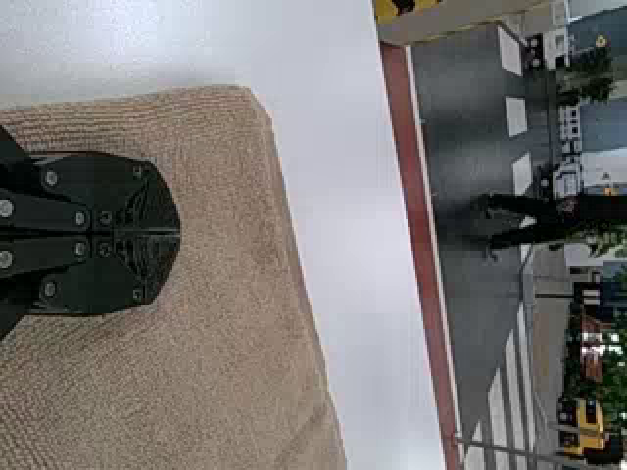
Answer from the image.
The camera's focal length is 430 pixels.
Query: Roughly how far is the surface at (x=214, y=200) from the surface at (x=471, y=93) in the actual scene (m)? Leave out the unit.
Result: 4.579
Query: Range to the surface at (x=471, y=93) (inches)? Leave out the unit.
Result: 167.7
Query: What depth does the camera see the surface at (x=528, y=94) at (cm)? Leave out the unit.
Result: 786.9
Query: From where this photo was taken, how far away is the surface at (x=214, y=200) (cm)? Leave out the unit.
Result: 23.7
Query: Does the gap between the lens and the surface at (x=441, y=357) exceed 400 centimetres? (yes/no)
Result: No
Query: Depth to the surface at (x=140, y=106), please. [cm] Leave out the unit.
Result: 20.5
